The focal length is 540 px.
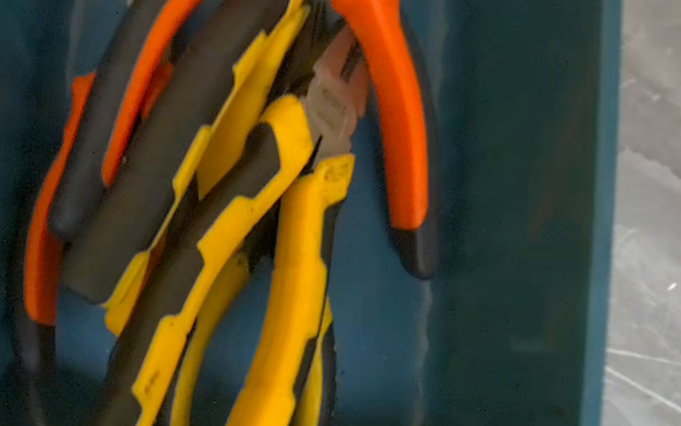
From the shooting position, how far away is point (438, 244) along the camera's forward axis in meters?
0.188

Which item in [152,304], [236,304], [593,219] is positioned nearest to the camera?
[152,304]

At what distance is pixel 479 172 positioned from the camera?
183 mm

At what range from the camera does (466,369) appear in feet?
0.597

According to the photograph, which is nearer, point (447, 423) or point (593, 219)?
point (593, 219)

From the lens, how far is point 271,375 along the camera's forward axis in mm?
143

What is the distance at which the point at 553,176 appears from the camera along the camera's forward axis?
160 mm

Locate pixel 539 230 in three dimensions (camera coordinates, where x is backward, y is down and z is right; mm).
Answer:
(-161, 5, 51)

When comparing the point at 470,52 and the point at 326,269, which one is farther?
the point at 470,52

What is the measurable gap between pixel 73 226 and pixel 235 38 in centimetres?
6.4

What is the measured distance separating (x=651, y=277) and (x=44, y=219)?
22.1 cm

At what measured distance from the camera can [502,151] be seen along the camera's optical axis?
176 mm

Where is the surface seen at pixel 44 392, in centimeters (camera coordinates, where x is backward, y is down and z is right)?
(-15.5, 5.4, -9.5)

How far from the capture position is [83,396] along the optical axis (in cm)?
16.0

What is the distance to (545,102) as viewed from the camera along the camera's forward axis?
16.6cm

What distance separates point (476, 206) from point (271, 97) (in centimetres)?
7.2

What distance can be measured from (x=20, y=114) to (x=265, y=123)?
0.072 metres

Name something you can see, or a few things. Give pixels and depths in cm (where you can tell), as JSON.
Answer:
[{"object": "storage box", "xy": [527, 200], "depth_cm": 16.6}, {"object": "pliers", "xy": [249, 250]}]
